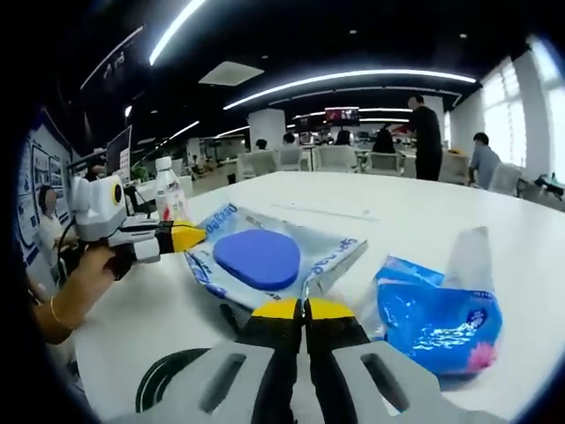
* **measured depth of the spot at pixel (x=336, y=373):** 4.6 centimeters.
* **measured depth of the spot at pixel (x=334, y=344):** 6.2 centimeters.
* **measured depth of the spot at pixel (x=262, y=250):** 19.5 centimeters.
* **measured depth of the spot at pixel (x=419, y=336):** 9.2 centimeters.
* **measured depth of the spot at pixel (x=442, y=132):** 358.7 centimeters.
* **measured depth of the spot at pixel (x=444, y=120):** 342.0 centimeters.
